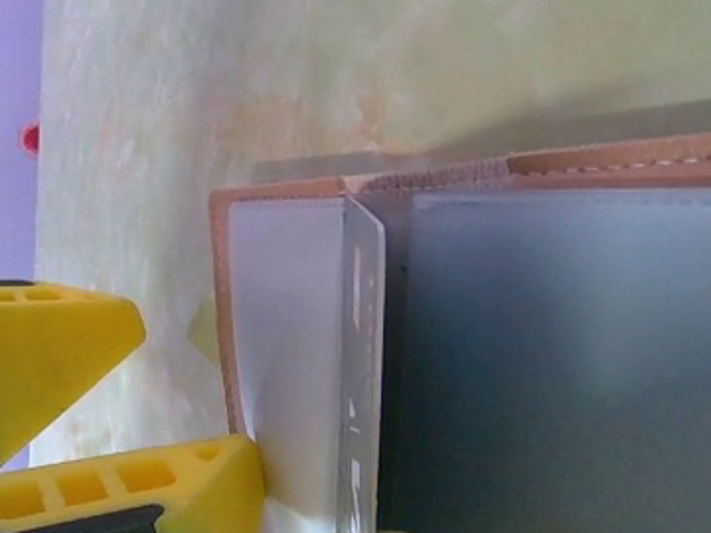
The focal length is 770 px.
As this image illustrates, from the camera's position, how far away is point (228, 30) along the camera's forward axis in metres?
0.206

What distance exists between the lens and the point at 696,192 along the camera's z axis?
0.075 m

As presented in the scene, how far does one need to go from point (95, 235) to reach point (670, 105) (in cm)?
32.0

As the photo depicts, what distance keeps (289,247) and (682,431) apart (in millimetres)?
94

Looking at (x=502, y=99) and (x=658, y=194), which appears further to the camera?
(x=502, y=99)

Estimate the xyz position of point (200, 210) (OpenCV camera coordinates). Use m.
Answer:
(-0.045, -0.016, 0.224)

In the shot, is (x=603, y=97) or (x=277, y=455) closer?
(x=603, y=97)

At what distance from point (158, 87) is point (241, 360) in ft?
0.427

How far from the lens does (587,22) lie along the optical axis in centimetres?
9.2

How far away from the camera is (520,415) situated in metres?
0.099

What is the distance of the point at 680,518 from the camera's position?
77mm

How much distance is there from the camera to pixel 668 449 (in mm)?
79

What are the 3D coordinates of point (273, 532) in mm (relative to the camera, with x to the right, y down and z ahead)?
(-17, 56, 162)

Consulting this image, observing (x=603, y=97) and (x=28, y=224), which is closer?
(x=603, y=97)

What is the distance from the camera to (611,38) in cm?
8.9

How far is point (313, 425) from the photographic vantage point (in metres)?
0.148

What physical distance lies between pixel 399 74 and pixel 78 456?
1.058ft

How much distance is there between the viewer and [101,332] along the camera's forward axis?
0.240 meters

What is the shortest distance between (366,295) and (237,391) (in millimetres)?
66

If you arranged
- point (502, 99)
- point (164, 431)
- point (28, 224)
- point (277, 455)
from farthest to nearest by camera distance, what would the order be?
point (28, 224)
point (164, 431)
point (277, 455)
point (502, 99)

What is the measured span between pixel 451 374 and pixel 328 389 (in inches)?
1.46

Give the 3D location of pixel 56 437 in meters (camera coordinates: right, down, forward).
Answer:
(-0.168, 0.096, 0.428)

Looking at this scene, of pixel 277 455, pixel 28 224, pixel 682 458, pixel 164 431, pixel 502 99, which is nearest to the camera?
pixel 682 458
